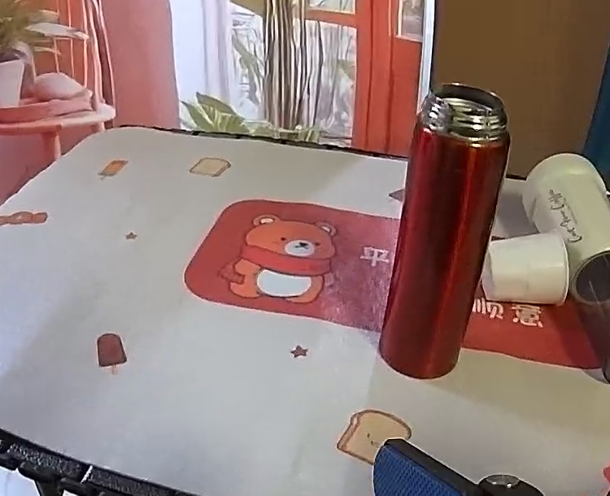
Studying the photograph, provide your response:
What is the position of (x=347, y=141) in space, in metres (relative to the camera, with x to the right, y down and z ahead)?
(0.068, -0.163, 0.920)

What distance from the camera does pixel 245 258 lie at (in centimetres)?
52.0

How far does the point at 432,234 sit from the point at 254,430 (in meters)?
0.163

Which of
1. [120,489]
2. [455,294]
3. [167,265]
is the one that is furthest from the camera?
[167,265]

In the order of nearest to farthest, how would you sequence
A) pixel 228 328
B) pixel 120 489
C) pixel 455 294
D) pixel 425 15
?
pixel 120 489 < pixel 455 294 < pixel 228 328 < pixel 425 15

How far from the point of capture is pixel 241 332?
44.4 cm

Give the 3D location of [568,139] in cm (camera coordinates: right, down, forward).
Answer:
(34.4, -14.2, 72.0)

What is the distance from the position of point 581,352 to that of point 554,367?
35 millimetres

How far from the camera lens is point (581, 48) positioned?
2.147 ft

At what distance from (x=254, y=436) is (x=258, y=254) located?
0.652 ft

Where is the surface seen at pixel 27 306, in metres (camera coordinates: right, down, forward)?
(-0.225, 0.046, 0.454)

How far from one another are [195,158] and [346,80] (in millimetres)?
305

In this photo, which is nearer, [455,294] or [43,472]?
[43,472]

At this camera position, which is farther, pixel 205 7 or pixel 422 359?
pixel 205 7

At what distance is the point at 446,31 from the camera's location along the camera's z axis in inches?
31.63

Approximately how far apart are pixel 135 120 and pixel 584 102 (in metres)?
0.680

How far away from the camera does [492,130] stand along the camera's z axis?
0.326 metres

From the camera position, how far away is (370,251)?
0.536 metres

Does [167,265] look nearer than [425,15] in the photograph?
Yes

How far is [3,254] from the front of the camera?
513 mm

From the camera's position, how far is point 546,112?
0.733 meters

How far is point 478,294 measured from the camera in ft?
1.614

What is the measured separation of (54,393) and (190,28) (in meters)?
0.648
